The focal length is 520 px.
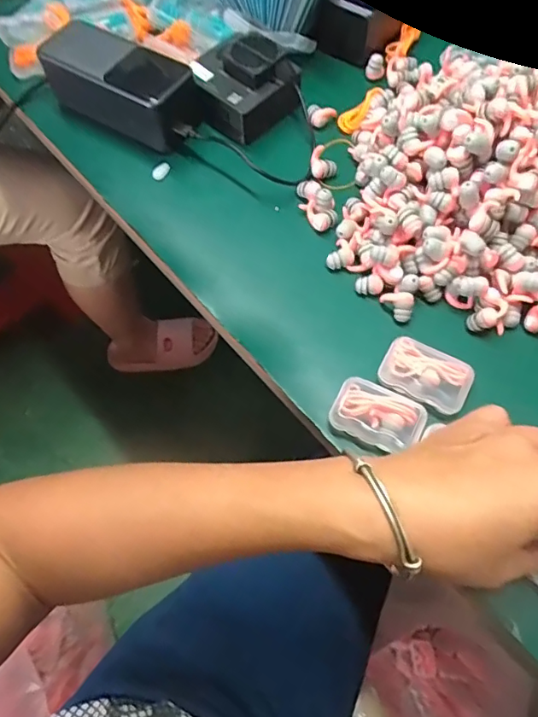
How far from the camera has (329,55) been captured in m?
0.469

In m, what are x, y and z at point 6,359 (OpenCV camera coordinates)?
(-0.550, 0.003, 1.090)

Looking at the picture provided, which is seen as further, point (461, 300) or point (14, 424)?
point (14, 424)

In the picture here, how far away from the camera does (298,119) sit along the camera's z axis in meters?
0.448

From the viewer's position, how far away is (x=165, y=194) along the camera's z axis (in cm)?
41.3

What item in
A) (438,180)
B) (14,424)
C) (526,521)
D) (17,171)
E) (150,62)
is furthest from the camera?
(14,424)

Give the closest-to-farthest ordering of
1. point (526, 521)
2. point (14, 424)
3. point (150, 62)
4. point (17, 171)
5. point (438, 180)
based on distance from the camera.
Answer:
1. point (526, 521)
2. point (438, 180)
3. point (150, 62)
4. point (17, 171)
5. point (14, 424)

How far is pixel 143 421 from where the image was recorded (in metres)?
1.226

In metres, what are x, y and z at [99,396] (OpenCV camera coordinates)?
(-0.377, 0.084, 1.155)

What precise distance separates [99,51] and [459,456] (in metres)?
0.398

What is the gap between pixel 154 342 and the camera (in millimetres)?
1034

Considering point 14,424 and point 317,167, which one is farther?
point 14,424

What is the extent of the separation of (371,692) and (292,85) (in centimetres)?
53.2

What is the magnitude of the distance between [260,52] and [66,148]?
175mm

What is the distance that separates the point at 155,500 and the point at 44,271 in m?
0.925

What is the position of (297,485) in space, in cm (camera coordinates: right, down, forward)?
(1.3, 5.8, 23.8)

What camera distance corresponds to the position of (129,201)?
40.8cm

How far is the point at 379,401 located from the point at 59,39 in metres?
0.381

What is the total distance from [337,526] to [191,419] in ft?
3.556

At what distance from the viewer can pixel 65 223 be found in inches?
28.98

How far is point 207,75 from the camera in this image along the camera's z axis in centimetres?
42.1

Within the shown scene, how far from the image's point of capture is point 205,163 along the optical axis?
16.67 inches
